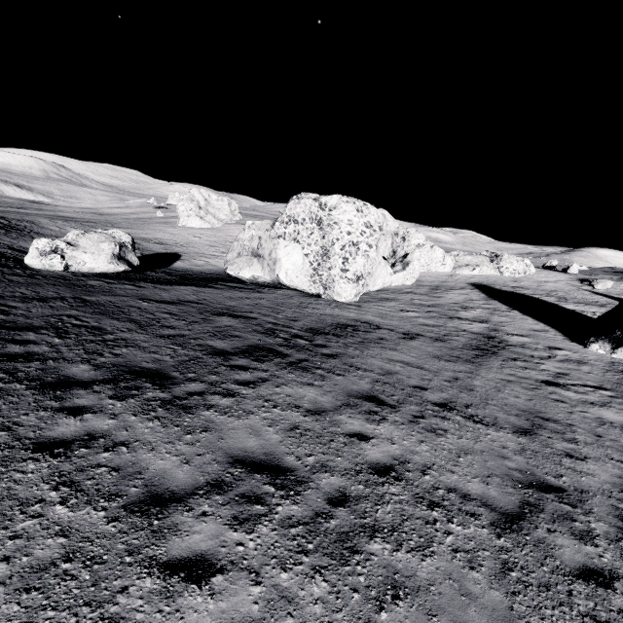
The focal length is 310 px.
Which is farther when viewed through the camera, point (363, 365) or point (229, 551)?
point (363, 365)

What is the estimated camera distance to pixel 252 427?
659cm

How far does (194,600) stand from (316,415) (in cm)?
440

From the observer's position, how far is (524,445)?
8.04m

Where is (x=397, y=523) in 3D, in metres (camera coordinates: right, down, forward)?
(1.37, 3.36, 4.94)

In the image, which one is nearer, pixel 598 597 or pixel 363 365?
pixel 598 597

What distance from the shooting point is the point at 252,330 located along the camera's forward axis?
13.1 m

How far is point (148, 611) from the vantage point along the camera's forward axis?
3258 mm

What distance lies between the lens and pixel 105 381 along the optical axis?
23.8 ft

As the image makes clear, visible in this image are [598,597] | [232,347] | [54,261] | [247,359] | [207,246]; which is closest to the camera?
[598,597]

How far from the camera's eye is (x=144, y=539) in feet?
13.0

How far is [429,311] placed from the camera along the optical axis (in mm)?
22562

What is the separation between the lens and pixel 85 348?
28.7 ft

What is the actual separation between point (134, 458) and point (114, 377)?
304 centimetres

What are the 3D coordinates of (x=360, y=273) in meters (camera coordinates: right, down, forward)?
(3.43, -2.68, 21.73)

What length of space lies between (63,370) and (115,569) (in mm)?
5483

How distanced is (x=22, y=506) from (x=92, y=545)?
3.92ft

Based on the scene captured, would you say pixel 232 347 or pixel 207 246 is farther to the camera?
pixel 207 246

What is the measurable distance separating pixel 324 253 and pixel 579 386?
1514 cm

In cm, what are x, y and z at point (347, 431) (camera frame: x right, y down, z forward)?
(81, 274, 711)

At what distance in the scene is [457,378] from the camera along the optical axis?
11742mm

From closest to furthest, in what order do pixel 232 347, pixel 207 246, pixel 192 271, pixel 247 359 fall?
pixel 247 359, pixel 232 347, pixel 192 271, pixel 207 246

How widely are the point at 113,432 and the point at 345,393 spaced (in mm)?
5598
